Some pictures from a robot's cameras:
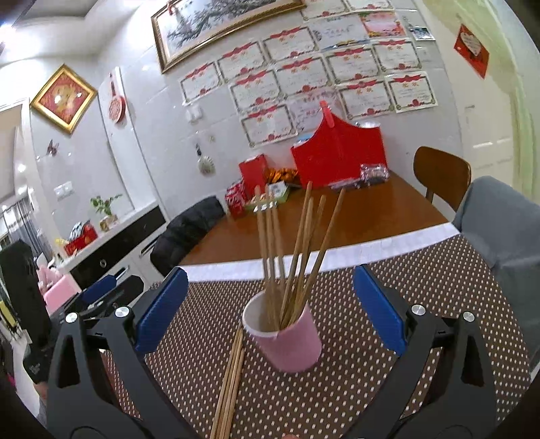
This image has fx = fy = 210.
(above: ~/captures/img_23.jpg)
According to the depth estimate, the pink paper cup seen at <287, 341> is 197 mm from the camera.
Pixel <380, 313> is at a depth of 76 mm.
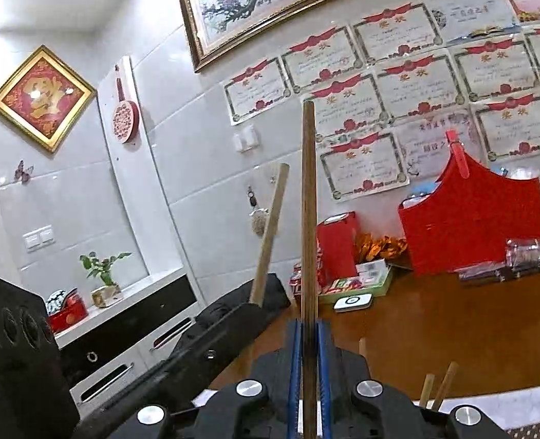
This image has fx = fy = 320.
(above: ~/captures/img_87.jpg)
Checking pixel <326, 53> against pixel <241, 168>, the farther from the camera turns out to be pixel <241, 168>.
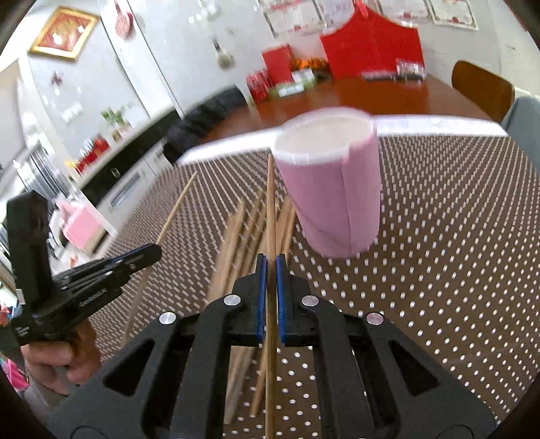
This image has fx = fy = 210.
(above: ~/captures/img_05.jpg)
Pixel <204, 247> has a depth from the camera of 264 mm.
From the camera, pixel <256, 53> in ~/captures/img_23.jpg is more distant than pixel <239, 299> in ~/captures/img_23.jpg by 477 mm.
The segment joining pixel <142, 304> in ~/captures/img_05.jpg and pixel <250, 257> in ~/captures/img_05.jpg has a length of 170 mm.
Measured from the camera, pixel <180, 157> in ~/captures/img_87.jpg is 1430 mm away.
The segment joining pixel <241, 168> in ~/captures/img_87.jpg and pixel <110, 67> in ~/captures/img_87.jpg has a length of 1156 mm.
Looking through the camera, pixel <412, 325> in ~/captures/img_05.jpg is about 113 mm away.
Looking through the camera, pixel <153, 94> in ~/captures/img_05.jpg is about 1215 mm away.
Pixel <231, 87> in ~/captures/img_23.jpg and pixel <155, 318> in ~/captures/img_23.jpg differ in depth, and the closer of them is pixel <155, 318> in ~/captures/img_23.jpg.
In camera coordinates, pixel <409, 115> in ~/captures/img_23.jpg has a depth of 830 mm.
